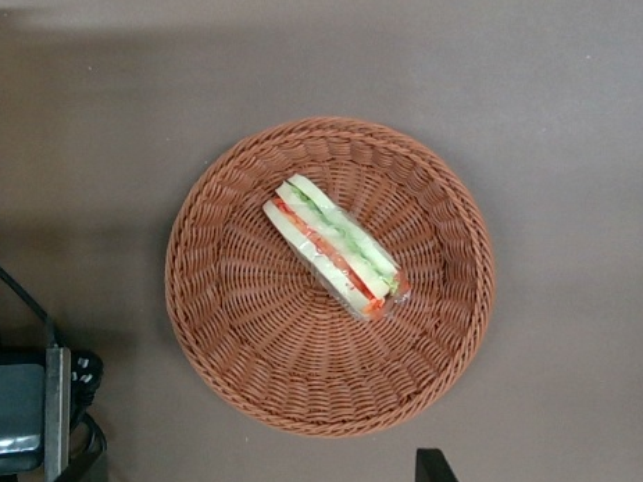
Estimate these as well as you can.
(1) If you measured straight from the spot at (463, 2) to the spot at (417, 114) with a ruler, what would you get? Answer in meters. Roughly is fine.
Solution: Approximately 0.11 meters.
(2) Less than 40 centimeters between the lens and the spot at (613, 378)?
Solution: no
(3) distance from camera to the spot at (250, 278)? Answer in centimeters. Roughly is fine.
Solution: The spot at (250, 278) sits about 51 centimeters away.
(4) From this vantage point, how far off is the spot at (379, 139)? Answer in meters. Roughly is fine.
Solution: It's roughly 0.45 meters from the lens.
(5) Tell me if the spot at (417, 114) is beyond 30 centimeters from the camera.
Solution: yes
